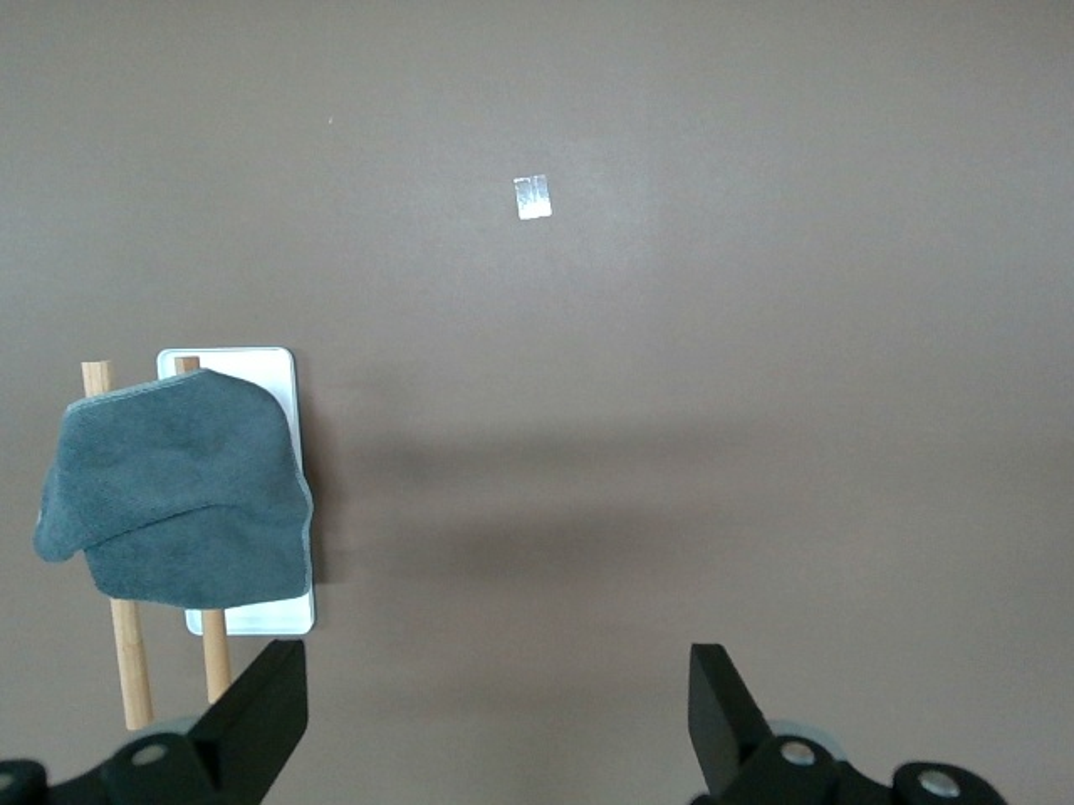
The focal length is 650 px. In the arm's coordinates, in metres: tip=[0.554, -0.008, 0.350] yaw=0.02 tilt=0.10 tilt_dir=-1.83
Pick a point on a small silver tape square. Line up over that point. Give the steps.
Small silver tape square: at (534, 197)
Spot straight below the gripper: (541, 405)
Offset right in the image ≈ -0.003 m
Offset up in the image ≈ 0.159 m
Image right, in the arm's axes = (cos(yaw), sin(yaw)) = (cos(0.02), sin(0.02)) = (1.000, 0.020)
Image up, in the arm's axes = (-sin(yaw), cos(yaw)) = (-0.020, 1.000)
Move = offset right × image right + offset up × image up = -0.003 × (1.000, 0.020) + 0.159 × (-0.020, 1.000) = (-0.006, 0.159) m
Goal = tip + move = (0.554, -0.008) + (-0.006, 0.159) = (0.548, 0.151) m
Distance to move = √((-0.006)² + 0.159²) = 0.159 m
Lined up already (within 0.02 m)? 0.159 ≥ 0.02, so no
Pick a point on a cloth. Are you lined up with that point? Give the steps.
Cloth: at (177, 493)
Spot straight below the gripper: (541, 405)
Offset right in the image ≈ -0.221 m
Offset up in the image ≈ -0.030 m
Image right, in the arm's axes = (cos(yaw), sin(yaw)) = (cos(0.02), sin(0.02)) = (1.000, 0.020)
Image up, in the arm's axes = (-sin(yaw), cos(yaw)) = (-0.020, 1.000)
Move = offset right × image right + offset up × image up = -0.221 × (1.000, 0.020) + (-0.030) × (-0.020, 1.000) = (-0.220, -0.034) m
Goal = tip + move = (0.554, -0.008) + (-0.220, -0.034) = (0.334, -0.042) m
Distance to move = √((-0.220)² + (-0.034)²) = 0.223 m
Lined up (within 0.02 m)? 0.223 ≥ 0.02, so no
